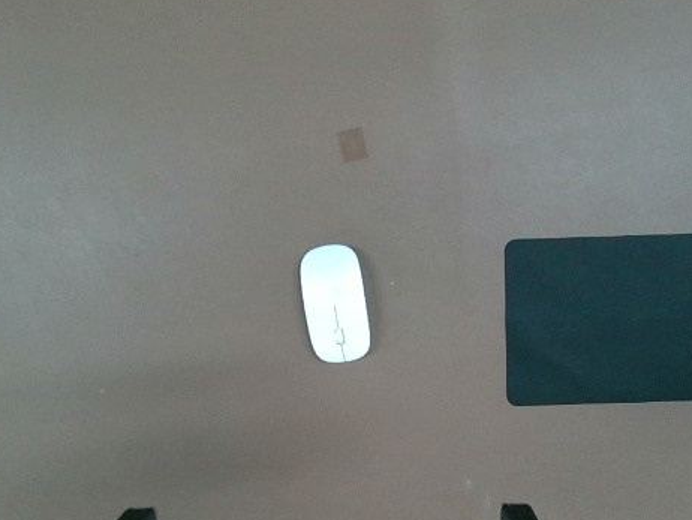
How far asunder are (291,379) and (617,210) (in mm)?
353

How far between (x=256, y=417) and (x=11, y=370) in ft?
0.820

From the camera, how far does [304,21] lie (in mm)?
558

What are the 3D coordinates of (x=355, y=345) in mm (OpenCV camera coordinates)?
(9, 82, 552)

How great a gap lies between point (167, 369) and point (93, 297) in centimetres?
10.0

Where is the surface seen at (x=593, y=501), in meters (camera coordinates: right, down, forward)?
(0.245, 0.239, 0.549)

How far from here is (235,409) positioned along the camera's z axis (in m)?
0.569

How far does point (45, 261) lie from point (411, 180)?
36.4cm

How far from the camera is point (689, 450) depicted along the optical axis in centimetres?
54.3

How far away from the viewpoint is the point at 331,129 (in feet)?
1.833

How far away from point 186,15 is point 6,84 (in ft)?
0.609

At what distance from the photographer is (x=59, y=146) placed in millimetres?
574

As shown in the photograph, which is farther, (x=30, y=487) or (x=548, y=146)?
(x=30, y=487)

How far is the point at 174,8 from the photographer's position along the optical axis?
0.564m

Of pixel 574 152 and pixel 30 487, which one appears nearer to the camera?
pixel 574 152

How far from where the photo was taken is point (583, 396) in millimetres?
548

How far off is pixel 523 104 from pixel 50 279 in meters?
0.486

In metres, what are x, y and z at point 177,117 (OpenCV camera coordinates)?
(-0.160, -0.134, 0.567)

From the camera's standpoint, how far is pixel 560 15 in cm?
54.3

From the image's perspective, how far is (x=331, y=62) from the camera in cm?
55.7
